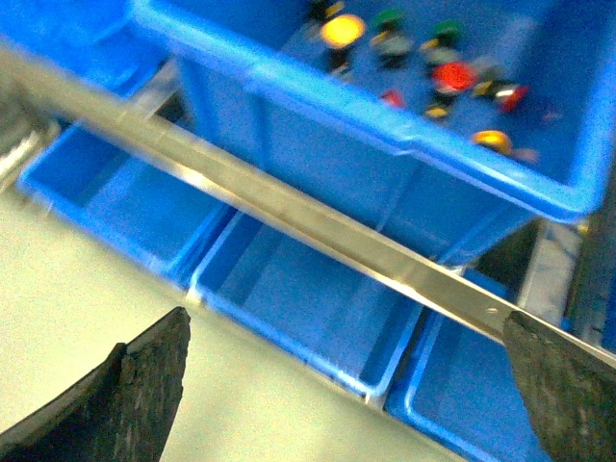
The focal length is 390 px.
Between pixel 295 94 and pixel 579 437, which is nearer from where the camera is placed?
pixel 579 437

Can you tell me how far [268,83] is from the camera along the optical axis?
249 mm

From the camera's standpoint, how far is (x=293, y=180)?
0.387 metres

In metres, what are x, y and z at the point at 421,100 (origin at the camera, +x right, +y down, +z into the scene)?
(0.145, -0.172, 0.487)

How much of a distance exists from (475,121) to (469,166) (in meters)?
0.302

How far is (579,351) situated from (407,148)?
6.69 inches

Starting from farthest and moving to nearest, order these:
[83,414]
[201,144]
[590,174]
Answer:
1. [201,144]
2. [590,174]
3. [83,414]

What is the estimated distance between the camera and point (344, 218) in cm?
31.9

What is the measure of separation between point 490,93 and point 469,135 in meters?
0.073

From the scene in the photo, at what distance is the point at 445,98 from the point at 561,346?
459 mm

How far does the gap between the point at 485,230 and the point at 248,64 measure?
213mm

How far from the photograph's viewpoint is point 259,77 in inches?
9.84

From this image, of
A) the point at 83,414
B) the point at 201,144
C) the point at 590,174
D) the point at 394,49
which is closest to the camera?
the point at 83,414

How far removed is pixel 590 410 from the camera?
74 mm

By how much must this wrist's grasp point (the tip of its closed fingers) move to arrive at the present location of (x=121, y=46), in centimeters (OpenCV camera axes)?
(-21.6, -23.2, 32.2)

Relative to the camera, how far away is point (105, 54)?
0.420m

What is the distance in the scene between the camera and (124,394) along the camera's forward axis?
7.5 cm

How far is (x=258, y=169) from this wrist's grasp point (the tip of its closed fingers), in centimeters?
31.5

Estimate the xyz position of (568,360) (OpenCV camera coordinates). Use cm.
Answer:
(5.4, 2.6, 7.9)

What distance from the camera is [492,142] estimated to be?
446mm

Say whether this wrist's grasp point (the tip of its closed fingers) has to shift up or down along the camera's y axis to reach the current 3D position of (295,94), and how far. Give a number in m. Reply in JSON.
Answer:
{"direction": "up", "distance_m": 0.110}

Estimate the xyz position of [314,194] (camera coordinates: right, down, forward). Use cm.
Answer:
(0.7, -4.1, 38.8)

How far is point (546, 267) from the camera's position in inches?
14.31

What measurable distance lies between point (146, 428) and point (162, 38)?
10.90 inches

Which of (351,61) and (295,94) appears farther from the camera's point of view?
(351,61)

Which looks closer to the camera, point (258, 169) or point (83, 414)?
point (83, 414)

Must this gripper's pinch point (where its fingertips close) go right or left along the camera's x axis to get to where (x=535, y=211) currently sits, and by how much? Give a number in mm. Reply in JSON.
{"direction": "right", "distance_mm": 128}
